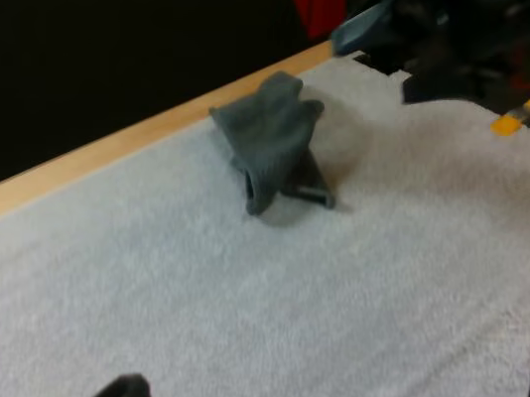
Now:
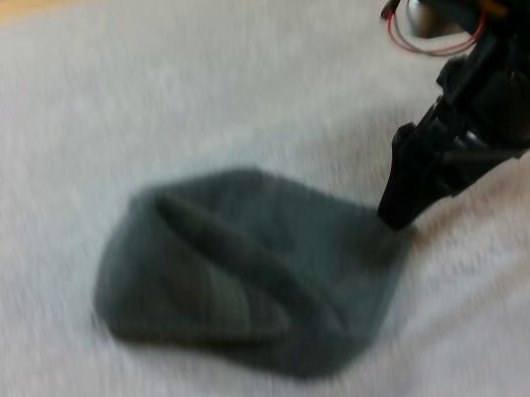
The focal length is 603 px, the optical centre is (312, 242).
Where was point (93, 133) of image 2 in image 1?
[151, 330]
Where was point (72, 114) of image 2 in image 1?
[132, 314]
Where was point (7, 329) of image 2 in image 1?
out of view
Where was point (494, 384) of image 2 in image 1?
out of view
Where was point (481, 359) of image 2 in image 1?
out of view
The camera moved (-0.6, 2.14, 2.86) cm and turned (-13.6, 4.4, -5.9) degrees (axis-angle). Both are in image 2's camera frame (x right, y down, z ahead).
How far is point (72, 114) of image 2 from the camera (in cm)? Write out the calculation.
In image 1: (132, 314)
Lens distortion: small
Without the rotation = (132, 314) rotated by (13.6, -4.4, 5.9) degrees = (80, 148)
Disparity in y = 148 - 114 = 34 px
Pixels from centre = 148 - 242 = -94 px
Depth = (focal length * move down - pixels from centre * move ahead) / disparity = (603 * 2.14 - (-94) * 2.86) / 34 = (1290.42 - (-268.84)) / 34 = 1559.26 / 34 = 45.9 cm
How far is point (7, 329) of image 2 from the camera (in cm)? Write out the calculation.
In image 1: out of view, so can't triangulate
Depth ~ 36.8 cm
